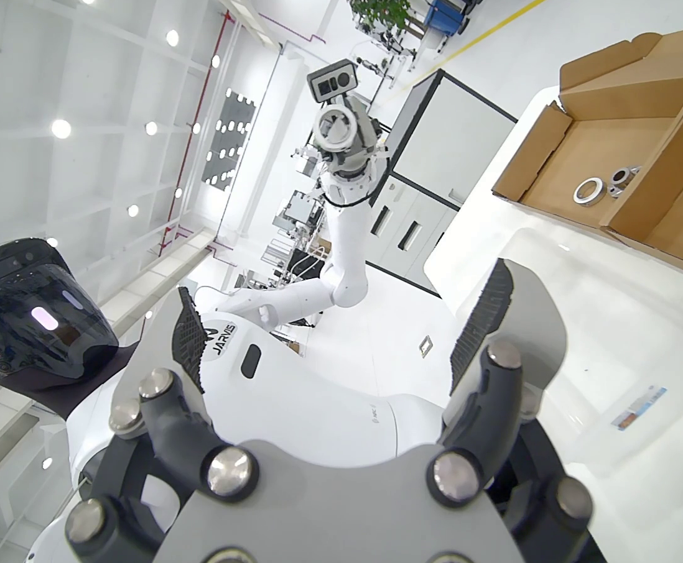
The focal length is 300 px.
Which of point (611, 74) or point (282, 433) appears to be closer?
point (282, 433)

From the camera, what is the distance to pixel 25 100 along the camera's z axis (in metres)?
2.581

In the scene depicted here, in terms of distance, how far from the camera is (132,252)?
5.092m

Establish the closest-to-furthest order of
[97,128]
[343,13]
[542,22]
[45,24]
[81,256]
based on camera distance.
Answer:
[542,22] → [45,24] → [97,128] → [81,256] → [343,13]

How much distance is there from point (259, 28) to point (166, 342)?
6530 millimetres

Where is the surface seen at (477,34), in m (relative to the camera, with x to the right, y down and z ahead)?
(1.698, -3.126, 3.489)

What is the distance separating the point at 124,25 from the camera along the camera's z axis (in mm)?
3120

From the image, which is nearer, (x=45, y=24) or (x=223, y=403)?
(x=223, y=403)

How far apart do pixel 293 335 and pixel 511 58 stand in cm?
446.8

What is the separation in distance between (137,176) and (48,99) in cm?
176.2

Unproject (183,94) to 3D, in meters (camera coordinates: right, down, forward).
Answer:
(-2.577, -3.005, 4.647)

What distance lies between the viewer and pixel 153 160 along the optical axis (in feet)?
15.173

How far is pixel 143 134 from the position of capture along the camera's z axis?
421.8cm

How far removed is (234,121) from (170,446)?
6515mm

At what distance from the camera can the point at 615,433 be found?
0.328m

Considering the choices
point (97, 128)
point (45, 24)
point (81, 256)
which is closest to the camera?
point (45, 24)

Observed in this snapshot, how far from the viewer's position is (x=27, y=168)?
292.2 centimetres

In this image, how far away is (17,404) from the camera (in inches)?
133.27

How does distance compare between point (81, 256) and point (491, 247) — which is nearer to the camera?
point (491, 247)

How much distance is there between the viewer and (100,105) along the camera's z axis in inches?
133.05

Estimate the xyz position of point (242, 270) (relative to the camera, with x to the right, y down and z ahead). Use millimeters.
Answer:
(-2100, -210, 6151)

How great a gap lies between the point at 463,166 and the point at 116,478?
1.202 metres

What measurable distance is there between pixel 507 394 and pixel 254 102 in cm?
652.6
